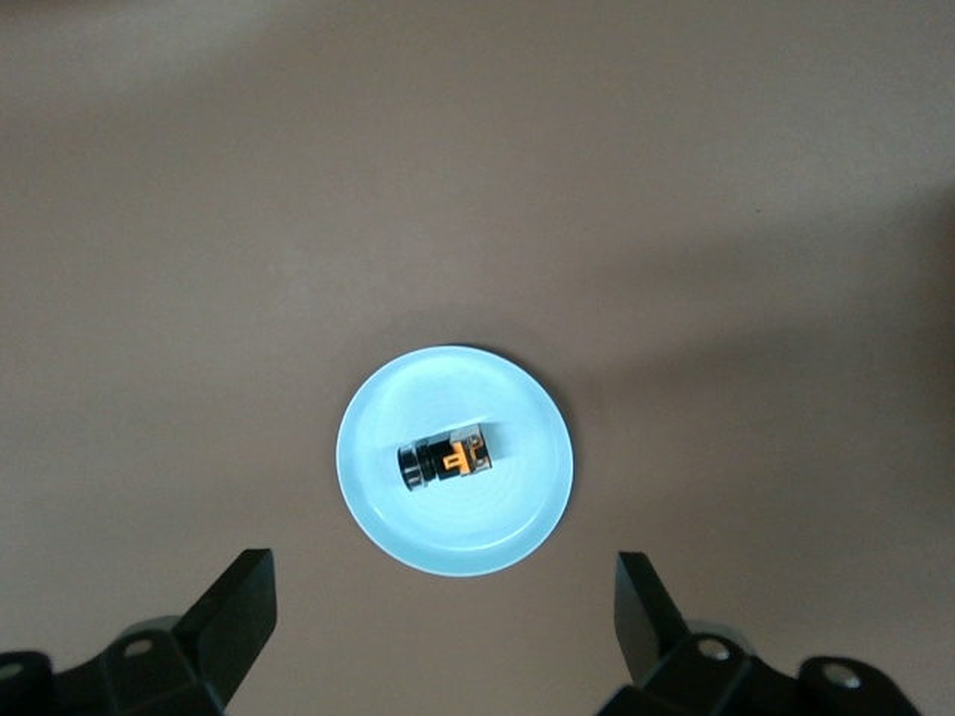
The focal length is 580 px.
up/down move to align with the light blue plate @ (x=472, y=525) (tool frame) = 0.095 metres down
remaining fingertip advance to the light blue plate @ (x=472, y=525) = 0.296 metres
